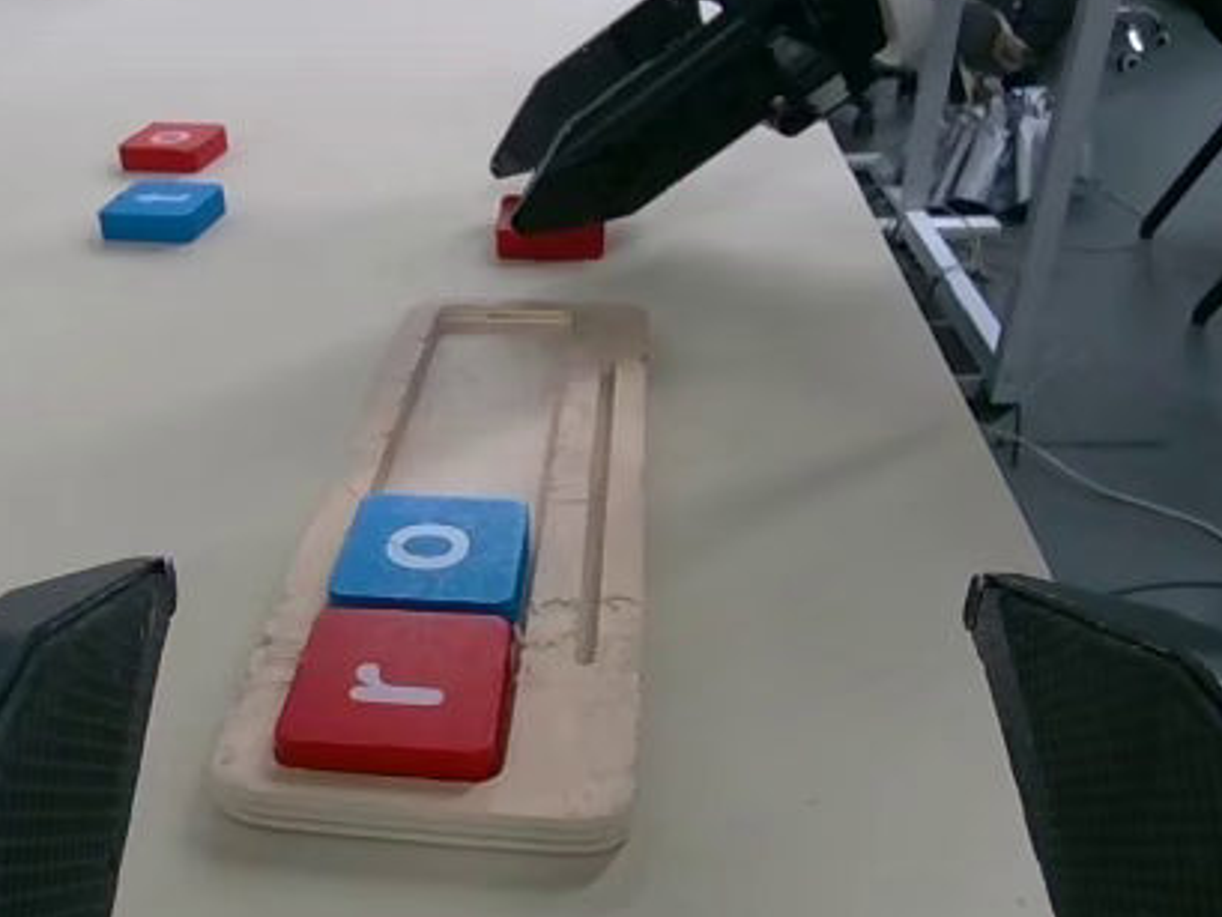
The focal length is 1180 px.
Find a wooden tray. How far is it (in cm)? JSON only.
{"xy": [503, 398], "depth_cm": 25.2}
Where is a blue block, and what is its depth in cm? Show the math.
Position in the image: (416, 554)
Endpoints: (345, 546), (526, 562)
Apparent size = sqrt((526 - 345)**2 + (562 - 546)**2) = 182 px
Physical size ~ 3.0 cm
Depth = focal length * physical size / apparent size = 1180 * 3.0 / 182 = 19.5 cm
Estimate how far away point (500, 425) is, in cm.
24.3
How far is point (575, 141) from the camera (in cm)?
28.5
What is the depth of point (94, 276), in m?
0.329
